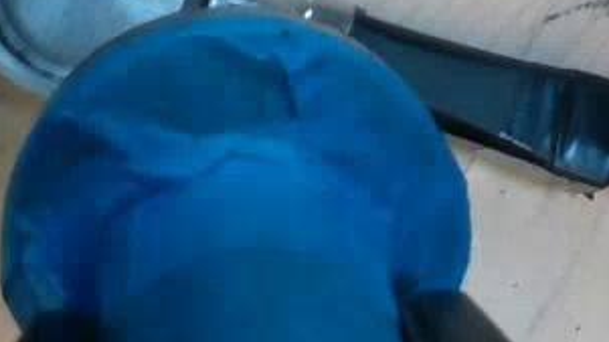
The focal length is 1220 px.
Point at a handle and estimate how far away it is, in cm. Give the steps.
Pixel: (563, 120)
Endpoints: (474, 140), (497, 55)
Span in the image = sqrt((497 - 474)^2 + (140 - 55)^2) = 88 px
Physical span: about 2.1 cm
Depth = focal length * physical span / span in the image = 1220 * 2.1 / 88 = 29.1 cm
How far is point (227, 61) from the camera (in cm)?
12.3
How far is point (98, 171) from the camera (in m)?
0.121
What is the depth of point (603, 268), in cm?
31.4
